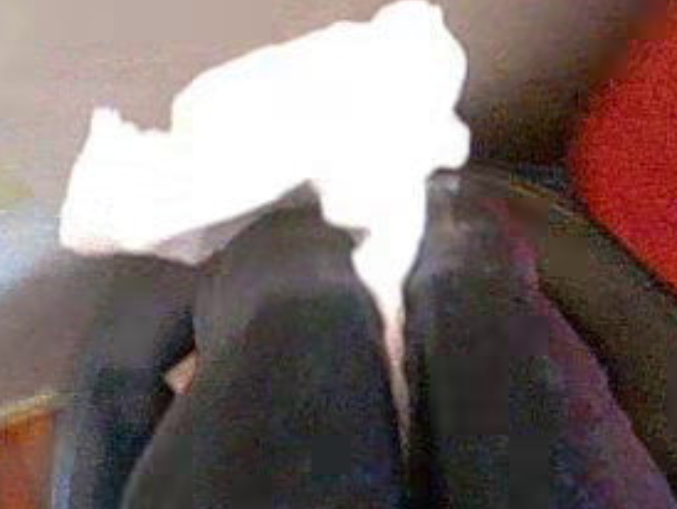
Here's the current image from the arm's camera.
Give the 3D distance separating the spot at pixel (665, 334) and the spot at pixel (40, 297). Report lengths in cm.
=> 29.6 centimetres.
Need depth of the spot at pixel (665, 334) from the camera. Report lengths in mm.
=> 420 millimetres.
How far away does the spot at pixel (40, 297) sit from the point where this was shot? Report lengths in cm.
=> 49.6 centimetres.
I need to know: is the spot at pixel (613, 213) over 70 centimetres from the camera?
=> Nope.
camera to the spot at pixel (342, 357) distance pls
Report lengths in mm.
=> 64 millimetres.
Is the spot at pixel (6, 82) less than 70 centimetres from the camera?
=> Yep.
